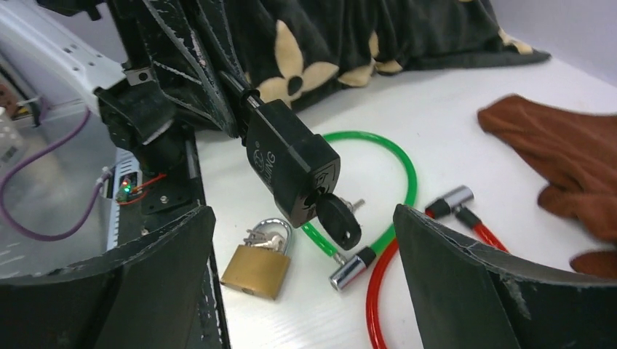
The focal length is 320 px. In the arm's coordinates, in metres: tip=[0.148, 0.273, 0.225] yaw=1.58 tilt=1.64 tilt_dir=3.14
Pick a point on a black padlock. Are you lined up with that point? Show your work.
Black padlock: at (294, 160)
Going straight down, the gripper lands at: (303, 210)
Gap right in the picture ≈ -0.002 m
Gap up in the picture ≈ 0.011 m
Picture right, in the arm's axes = (cos(yaw), sin(yaw)) = (cos(1.58), sin(1.58)) = (-0.009, 1.000)
Picture up, in the arm's axes = (-sin(yaw), cos(yaw)) = (-1.000, -0.009)
Move = gap right · picture right + gap up · picture up = -0.002 · (-0.009, 1.000) + 0.011 · (-1.000, -0.009) = (-0.011, -0.002) m
Target = tip + move = (0.148, 0.273) + (-0.011, -0.002) = (0.137, 0.271) m
Length of the move = √((-0.011)² + (-0.002)²) = 0.011 m
Lined up (within 0.02 m)? 0.011 < 0.02, so yes
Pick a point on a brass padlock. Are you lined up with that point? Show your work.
Brass padlock: at (253, 275)
Going straight down, the gripper lands at: (303, 210)
Gap right in the picture ≈ -0.078 m
Gap up in the picture ≈ 0.068 m (measured parallel to the ground, though from here the point appears below the landing spot)
Picture right, in the arm's axes = (cos(yaw), sin(yaw)) = (cos(1.58), sin(1.58)) = (-0.009, 1.000)
Picture up, in the arm's axes = (-sin(yaw), cos(yaw)) = (-1.000, -0.009)
Move = gap right · picture right + gap up · picture up = -0.078 · (-0.009, 1.000) + 0.068 · (-1.000, -0.009) = (-0.067, -0.079) m
Target = tip + move = (0.148, 0.273) + (-0.067, -0.079) = (0.081, 0.194) m
Length of the move = √((-0.067)² + (-0.079)²) = 0.104 m
Lined up (within 0.02 m)? 0.104 ≥ 0.02, so no
